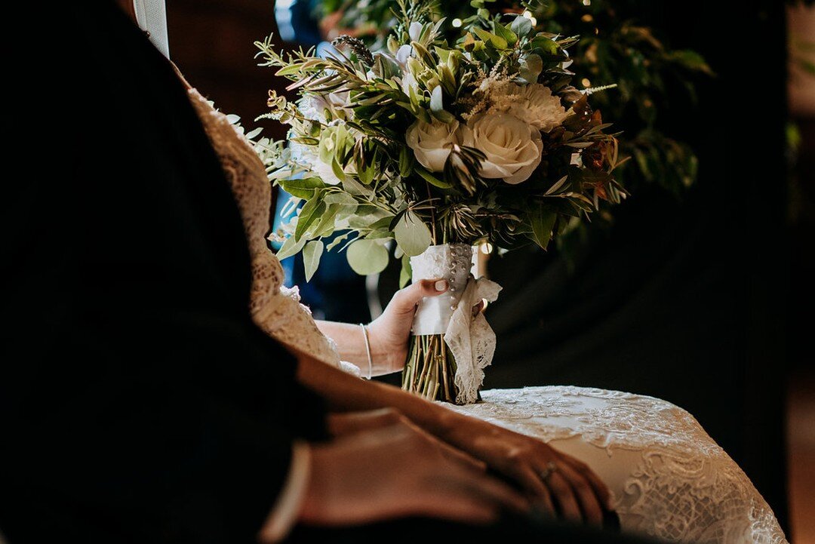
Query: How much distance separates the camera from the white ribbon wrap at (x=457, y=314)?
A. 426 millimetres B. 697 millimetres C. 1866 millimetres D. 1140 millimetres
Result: D. 1140 millimetres
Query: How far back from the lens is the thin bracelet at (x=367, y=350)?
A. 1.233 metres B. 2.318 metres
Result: A. 1.233 metres
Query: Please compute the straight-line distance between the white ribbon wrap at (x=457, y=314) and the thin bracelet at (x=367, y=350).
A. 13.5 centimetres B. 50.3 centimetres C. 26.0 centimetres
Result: A. 13.5 centimetres
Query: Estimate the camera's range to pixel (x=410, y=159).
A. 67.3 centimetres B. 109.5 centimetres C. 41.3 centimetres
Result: B. 109.5 centimetres
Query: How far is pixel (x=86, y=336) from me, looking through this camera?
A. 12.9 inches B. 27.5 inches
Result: B. 27.5 inches
